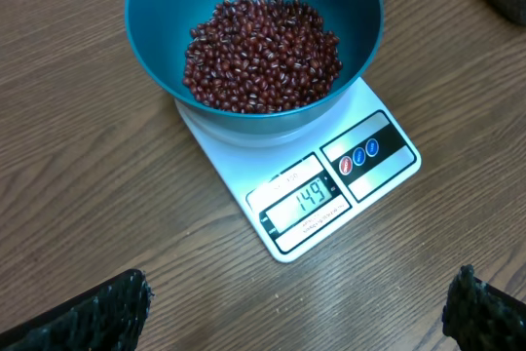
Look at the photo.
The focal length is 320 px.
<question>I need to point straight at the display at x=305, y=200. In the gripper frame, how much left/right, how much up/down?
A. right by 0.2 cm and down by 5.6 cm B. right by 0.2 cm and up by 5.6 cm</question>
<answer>A</answer>
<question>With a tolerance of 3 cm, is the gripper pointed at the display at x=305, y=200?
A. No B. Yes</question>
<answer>A</answer>
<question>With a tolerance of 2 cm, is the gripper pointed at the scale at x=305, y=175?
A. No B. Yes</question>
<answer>A</answer>
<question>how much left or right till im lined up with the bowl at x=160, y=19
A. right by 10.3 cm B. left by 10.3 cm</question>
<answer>B</answer>
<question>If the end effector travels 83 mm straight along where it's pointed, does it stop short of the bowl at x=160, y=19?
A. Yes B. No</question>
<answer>A</answer>
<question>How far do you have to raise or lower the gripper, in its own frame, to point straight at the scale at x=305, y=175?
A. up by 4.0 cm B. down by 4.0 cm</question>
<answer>B</answer>
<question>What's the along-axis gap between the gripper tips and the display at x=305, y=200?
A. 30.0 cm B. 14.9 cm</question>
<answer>B</answer>
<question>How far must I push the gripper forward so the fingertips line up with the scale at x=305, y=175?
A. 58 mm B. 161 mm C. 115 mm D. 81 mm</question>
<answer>B</answer>
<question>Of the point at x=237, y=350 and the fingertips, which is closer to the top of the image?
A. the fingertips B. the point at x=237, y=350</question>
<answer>A</answer>
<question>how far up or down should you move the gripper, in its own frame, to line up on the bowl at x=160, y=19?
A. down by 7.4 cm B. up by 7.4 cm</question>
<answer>B</answer>
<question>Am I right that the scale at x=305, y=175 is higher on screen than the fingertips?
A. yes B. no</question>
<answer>A</answer>
